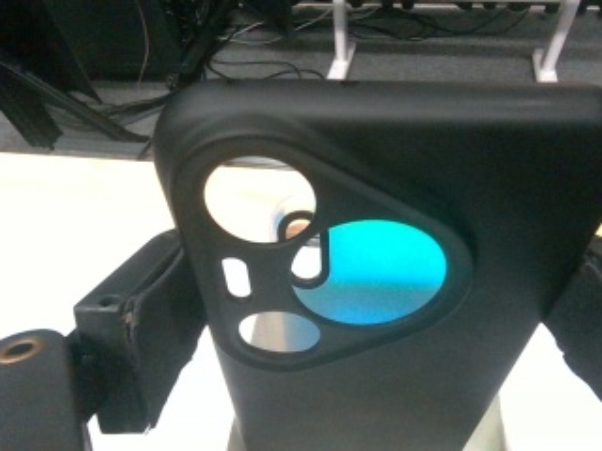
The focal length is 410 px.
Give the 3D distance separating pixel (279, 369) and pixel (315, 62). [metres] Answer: 1.677 m.
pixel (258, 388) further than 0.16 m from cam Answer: No.
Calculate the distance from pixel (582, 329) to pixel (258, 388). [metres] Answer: 0.069 m.
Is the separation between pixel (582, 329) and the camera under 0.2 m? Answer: Yes.
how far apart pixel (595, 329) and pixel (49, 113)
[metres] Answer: 1.698 m.
